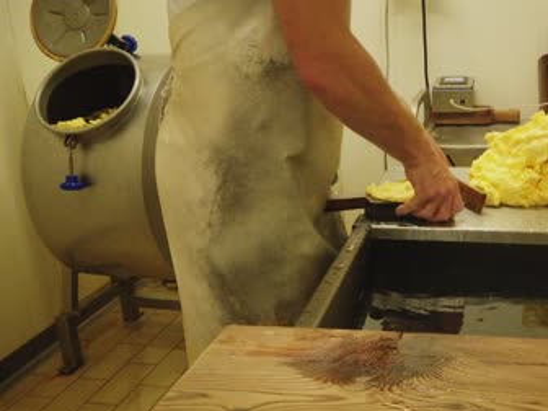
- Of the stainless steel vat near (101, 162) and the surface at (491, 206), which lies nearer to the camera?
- the surface at (491, 206)
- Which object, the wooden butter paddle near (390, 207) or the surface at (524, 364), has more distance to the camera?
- the wooden butter paddle near (390, 207)
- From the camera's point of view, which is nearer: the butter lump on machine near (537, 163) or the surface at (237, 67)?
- the surface at (237, 67)
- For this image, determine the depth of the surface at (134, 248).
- approx. 2.39 m
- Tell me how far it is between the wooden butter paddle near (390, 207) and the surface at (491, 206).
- approx. 0.21 m
